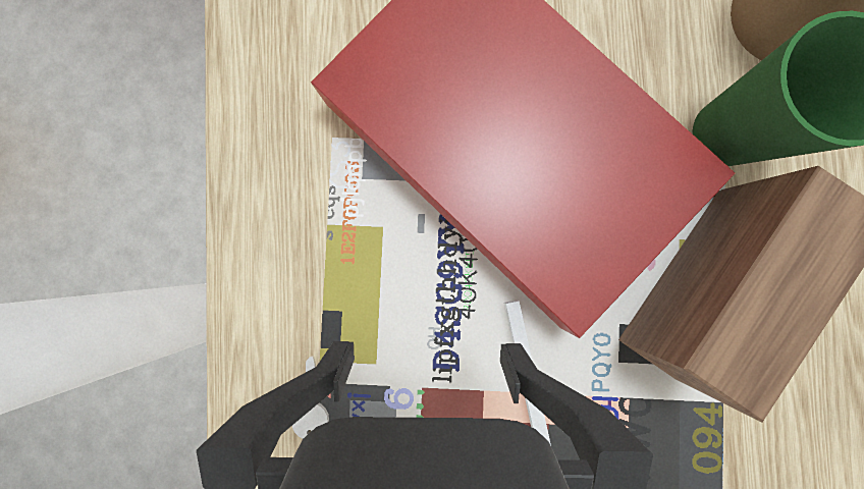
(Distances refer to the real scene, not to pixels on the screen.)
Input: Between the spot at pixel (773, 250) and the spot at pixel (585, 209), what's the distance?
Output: 96 mm
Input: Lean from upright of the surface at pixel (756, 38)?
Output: 2°
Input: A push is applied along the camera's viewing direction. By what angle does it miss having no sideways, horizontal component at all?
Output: 3°
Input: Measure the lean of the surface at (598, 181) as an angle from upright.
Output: 90°
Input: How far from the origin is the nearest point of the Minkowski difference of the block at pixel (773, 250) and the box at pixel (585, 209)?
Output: 16 mm
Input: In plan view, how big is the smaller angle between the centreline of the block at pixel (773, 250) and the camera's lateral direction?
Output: 55°
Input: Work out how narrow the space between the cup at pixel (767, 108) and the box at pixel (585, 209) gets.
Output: 15 mm
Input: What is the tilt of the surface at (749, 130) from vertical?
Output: 8°
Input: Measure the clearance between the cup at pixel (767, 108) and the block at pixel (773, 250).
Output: 10 mm
